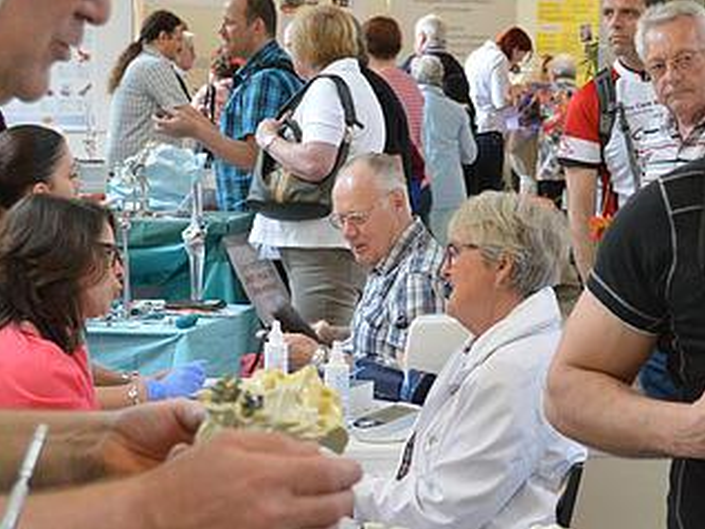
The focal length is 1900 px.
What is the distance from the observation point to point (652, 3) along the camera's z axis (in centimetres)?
715

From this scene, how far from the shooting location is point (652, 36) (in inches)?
216

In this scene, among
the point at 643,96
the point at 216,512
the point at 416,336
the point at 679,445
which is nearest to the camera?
the point at 216,512

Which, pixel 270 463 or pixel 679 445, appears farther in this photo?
pixel 679 445

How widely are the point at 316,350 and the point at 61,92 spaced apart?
6.92m

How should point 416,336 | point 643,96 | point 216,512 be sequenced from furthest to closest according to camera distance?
point 643,96
point 416,336
point 216,512

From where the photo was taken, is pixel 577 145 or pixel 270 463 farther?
pixel 577 145

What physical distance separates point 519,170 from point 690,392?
41.5ft

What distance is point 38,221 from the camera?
460 centimetres

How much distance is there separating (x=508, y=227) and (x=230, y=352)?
8.71 feet

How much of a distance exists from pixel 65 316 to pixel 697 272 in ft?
7.26

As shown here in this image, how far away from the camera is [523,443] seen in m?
3.98

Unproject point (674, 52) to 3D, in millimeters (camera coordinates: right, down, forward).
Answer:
(926, -610, 5426)

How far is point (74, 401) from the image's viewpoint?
4449mm

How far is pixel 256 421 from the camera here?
1861 mm

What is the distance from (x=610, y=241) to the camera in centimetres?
284

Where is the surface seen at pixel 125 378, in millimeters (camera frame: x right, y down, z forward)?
(-675, 341, 5669)

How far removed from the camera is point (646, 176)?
6454mm

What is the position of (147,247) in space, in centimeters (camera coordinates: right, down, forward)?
(-90, -7, 843)

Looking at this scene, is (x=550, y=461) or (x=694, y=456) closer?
(x=694, y=456)

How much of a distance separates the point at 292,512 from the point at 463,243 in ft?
9.89

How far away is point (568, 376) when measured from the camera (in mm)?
2938

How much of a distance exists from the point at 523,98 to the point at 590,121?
8.45m
